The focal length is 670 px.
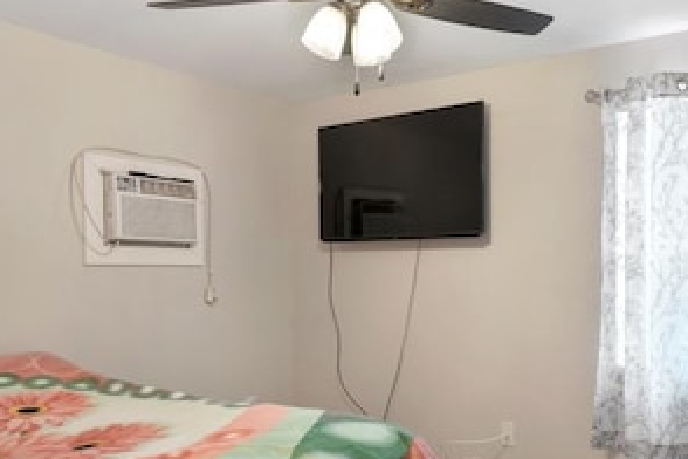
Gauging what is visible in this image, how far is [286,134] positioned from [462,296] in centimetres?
154

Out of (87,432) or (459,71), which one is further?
(459,71)

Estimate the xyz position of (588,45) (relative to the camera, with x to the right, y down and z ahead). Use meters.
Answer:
(1.15, -0.84, 3.04)

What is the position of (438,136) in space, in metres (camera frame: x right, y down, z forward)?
(0.51, -0.47, 3.47)

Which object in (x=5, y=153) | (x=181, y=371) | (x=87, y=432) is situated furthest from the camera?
(x=181, y=371)

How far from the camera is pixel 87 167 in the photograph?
326 cm

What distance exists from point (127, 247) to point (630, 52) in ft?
8.28

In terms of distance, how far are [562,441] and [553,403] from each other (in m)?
0.18

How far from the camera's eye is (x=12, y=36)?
3.09 meters

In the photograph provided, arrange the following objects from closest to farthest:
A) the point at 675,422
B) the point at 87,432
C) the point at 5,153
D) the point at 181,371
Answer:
the point at 87,432 < the point at 675,422 < the point at 5,153 < the point at 181,371

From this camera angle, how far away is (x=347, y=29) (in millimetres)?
2136

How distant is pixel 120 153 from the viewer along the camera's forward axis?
3.39 meters

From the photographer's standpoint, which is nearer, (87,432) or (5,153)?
(87,432)

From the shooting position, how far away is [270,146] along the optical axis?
4127 mm

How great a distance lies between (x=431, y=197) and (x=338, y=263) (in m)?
0.79

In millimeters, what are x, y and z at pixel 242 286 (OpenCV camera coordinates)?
(-552, 343, 3911)

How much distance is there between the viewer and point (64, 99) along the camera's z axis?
324cm

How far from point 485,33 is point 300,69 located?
1.03 metres

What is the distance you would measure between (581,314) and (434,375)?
0.91 m

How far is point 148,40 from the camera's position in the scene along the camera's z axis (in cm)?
324

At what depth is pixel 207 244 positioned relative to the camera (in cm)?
373

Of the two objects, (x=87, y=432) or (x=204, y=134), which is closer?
(x=87, y=432)

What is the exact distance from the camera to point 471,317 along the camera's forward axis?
11.1 feet
